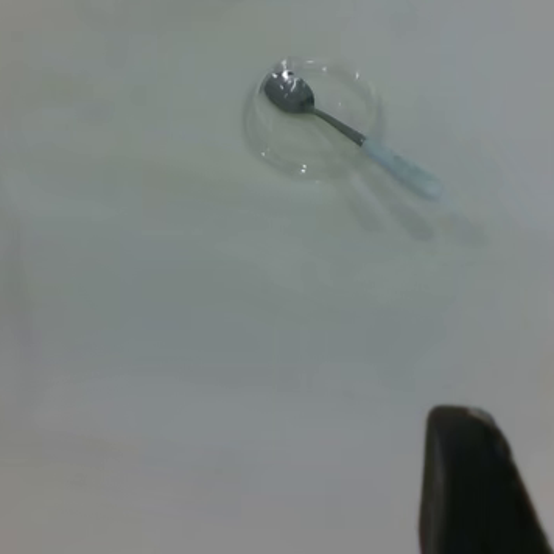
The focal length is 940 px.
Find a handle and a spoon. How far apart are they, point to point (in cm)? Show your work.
Handle: at (405, 173), depth ~ 55.1 cm
Spoon: at (284, 87), depth ~ 58.0 cm
Gap in the image plane ~ 8.8 cm
Depth gap = 58.0 - 55.1 = 2.9 cm
Total distance = sqrt(gap in the image plane**2 + depth gap**2) = sqrt(8.8**2 + 2.9**2) = 9.3 cm
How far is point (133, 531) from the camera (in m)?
0.448
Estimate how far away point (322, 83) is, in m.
0.587
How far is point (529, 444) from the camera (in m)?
0.469
